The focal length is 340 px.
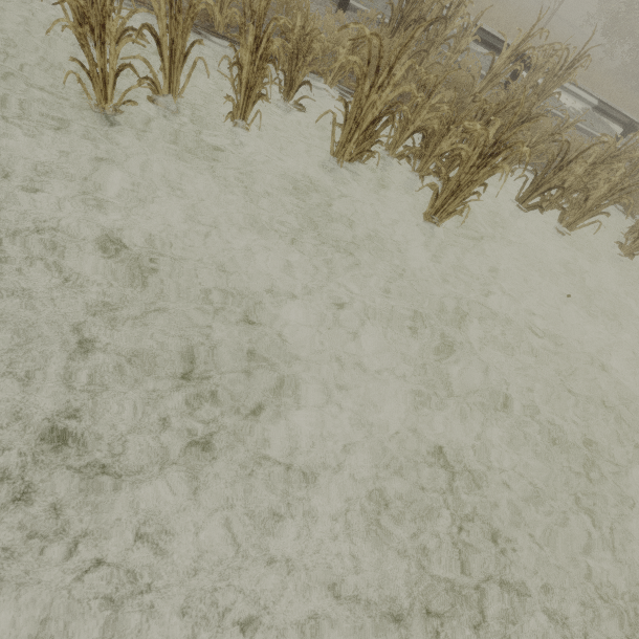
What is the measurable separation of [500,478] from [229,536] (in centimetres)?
282

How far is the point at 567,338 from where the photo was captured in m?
5.48

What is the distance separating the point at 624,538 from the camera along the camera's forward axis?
12.3 feet

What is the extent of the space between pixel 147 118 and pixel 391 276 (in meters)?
3.71

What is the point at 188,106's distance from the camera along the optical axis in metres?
4.70

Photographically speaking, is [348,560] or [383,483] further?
[383,483]

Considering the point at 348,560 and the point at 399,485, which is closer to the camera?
the point at 348,560

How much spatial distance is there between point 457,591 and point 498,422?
1.84 metres

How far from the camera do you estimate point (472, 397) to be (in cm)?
400

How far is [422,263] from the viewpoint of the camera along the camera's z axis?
16.4 ft

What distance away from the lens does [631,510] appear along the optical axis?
159 inches

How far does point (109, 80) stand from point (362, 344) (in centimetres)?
375

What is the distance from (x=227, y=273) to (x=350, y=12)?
27.1 feet

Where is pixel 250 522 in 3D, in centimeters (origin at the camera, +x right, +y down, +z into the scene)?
(-51, 150, 244)

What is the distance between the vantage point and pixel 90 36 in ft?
13.3

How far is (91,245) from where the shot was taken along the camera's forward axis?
3.06 meters

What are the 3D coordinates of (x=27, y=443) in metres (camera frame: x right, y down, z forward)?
(-1.92, 0.82, 2.16)

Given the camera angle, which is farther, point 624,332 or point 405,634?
point 624,332

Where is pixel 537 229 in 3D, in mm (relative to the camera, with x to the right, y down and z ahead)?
(4686, -1916, 7288)

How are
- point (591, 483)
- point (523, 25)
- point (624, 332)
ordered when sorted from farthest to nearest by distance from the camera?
point (523, 25) → point (624, 332) → point (591, 483)

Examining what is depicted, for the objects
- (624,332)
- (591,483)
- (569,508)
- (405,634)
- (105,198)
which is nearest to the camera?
(405,634)

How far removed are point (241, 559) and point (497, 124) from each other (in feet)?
17.2

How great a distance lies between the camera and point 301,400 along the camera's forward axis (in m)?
3.11
